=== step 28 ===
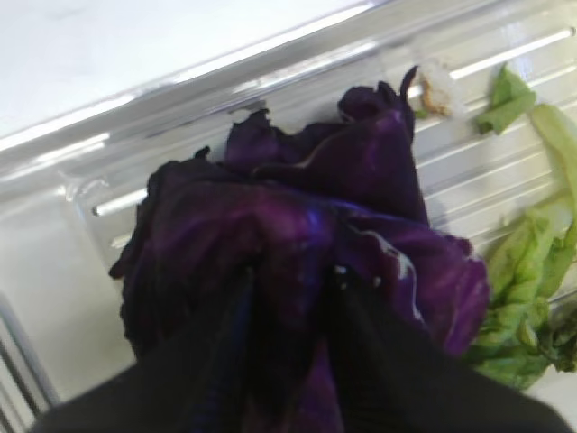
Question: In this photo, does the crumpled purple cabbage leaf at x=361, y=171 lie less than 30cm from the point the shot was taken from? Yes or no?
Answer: yes

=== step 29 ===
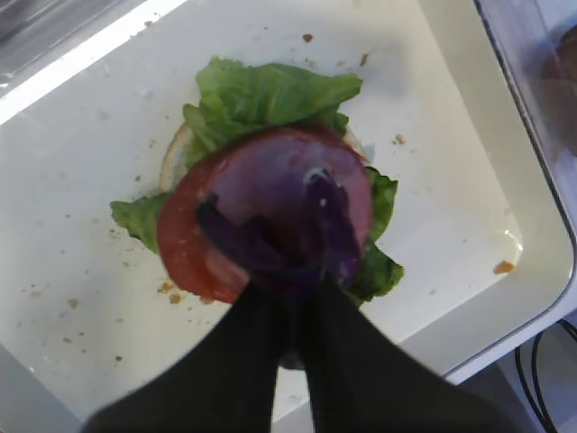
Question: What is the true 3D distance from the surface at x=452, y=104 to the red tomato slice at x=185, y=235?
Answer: 12.9cm

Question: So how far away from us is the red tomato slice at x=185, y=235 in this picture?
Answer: 15.9cm

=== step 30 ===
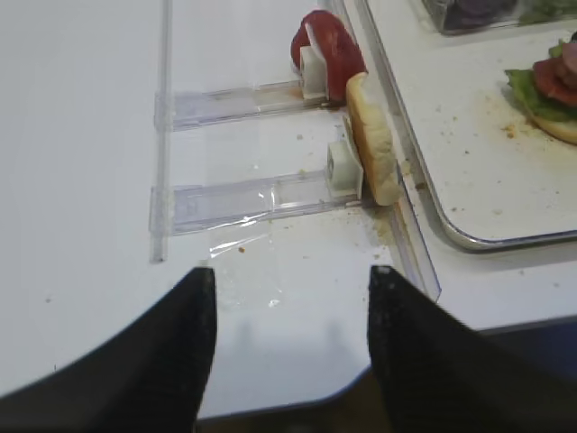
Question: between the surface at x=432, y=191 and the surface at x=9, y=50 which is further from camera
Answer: the surface at x=9, y=50

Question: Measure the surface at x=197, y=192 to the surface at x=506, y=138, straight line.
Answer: 24.3cm

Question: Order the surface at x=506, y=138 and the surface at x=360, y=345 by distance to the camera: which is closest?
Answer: the surface at x=360, y=345

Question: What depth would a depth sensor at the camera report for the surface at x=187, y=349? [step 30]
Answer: 9.3cm

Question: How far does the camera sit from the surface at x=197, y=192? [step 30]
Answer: 33.9cm

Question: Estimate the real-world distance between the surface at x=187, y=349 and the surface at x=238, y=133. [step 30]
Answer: 29.0cm

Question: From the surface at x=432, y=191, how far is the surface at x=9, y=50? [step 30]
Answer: 43.1cm

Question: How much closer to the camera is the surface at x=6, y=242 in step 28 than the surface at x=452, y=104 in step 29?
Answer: 6.7cm

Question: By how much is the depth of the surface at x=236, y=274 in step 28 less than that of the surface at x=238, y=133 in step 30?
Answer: 26.0cm

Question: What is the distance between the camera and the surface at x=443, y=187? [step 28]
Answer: 14.3cm

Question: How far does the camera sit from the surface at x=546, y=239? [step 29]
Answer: 21.2cm

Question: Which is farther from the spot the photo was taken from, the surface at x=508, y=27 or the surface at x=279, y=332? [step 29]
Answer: the surface at x=508, y=27

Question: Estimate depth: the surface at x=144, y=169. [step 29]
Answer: 18.4cm

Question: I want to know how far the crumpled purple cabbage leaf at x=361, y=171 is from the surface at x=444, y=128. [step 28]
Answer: 4.4cm

